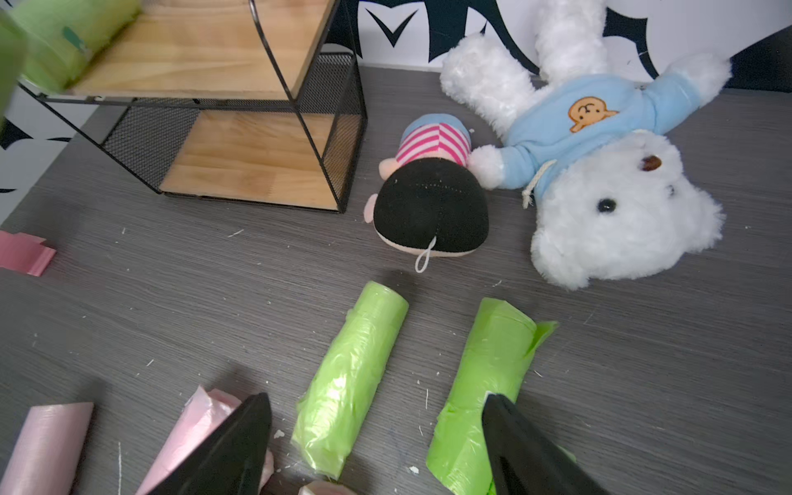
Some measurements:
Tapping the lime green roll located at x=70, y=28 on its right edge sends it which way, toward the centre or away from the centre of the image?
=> away from the centre
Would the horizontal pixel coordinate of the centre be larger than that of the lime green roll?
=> yes
